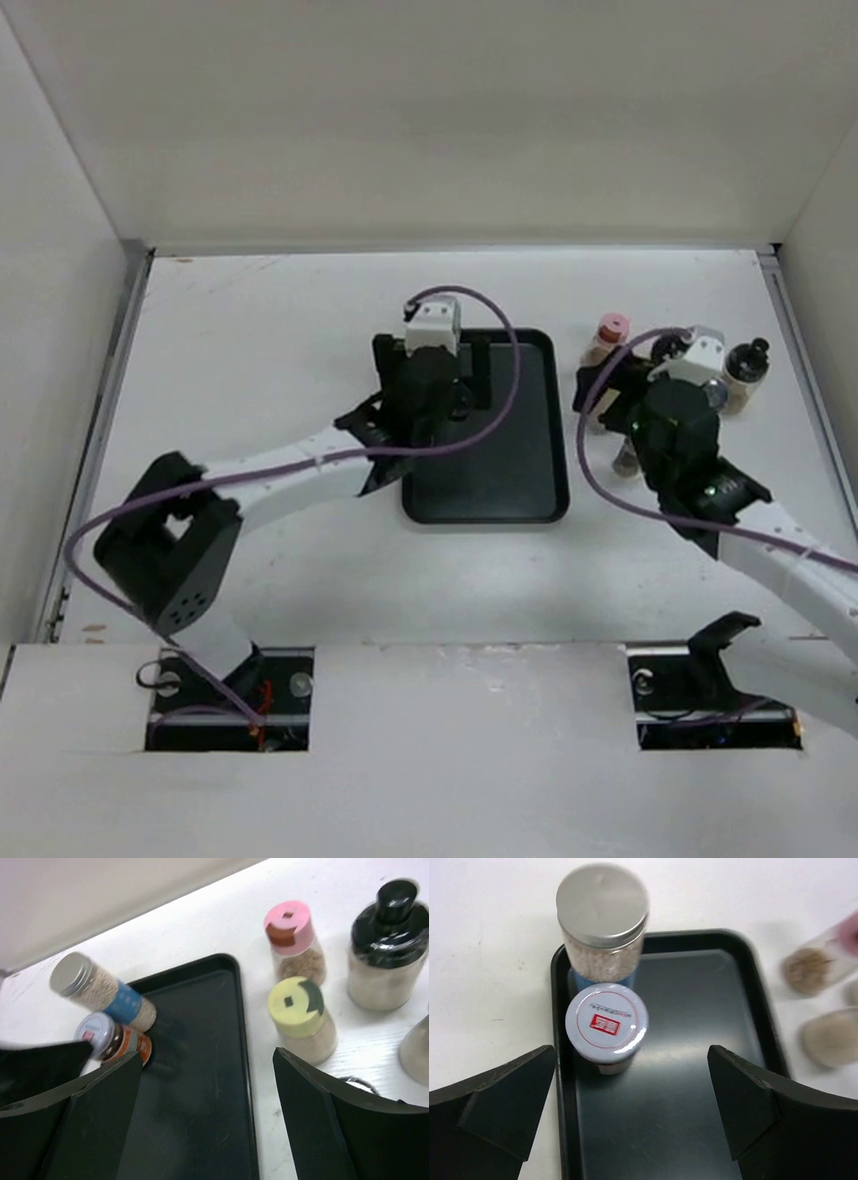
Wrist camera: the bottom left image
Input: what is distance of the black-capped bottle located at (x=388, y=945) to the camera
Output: 20.6 centimeters
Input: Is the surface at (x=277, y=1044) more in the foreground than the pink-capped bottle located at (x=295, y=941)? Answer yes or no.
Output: no
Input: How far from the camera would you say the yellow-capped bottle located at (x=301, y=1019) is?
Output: 21.8 centimeters
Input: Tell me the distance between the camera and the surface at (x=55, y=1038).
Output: 52.7 centimeters
